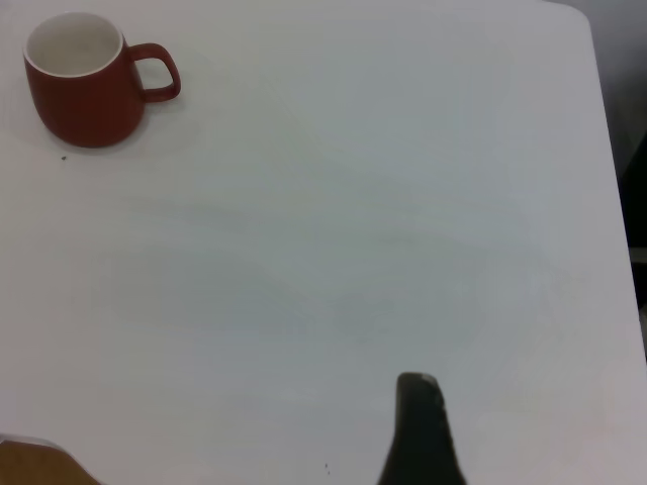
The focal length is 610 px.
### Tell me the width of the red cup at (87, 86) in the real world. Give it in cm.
10.2 centimetres

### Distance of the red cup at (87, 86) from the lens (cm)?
50.0 centimetres

